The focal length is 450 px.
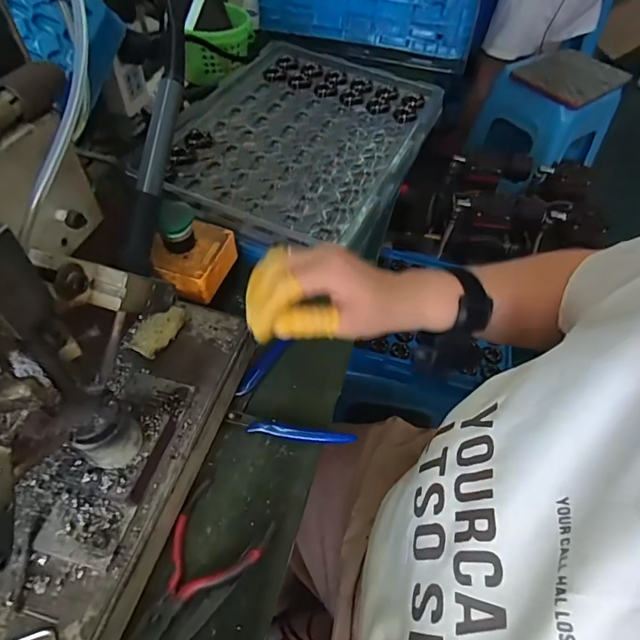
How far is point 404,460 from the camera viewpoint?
1.760ft

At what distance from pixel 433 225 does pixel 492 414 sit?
848 mm

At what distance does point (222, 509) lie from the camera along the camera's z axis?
0.343 m

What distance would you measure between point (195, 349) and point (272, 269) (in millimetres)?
97

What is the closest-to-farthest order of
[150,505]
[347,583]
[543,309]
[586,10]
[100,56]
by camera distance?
1. [150,505]
2. [543,309]
3. [347,583]
4. [100,56]
5. [586,10]

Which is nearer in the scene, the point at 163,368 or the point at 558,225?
the point at 163,368

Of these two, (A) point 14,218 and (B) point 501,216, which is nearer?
(A) point 14,218

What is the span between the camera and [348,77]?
0.658 m

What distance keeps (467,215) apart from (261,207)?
21.94 inches

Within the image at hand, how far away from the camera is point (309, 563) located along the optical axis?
55.4 centimetres

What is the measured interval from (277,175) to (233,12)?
39.0 cm

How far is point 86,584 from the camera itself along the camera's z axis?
0.870ft

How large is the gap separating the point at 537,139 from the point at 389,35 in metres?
0.855

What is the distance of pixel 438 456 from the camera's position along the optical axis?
0.304 meters

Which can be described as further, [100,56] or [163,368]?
[100,56]

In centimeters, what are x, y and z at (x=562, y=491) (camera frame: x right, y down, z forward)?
(12.5, 8.9, 22.6)

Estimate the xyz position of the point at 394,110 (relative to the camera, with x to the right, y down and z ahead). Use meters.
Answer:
(0.101, -0.281, 0.616)

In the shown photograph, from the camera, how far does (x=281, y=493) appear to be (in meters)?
0.351

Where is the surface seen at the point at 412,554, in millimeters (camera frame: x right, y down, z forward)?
(61, 156, 289)

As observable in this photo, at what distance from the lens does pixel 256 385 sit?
40.3 centimetres

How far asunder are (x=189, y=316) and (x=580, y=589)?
32.3 cm

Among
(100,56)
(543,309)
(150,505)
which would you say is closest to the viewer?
(150,505)

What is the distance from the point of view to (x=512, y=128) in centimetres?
139.3
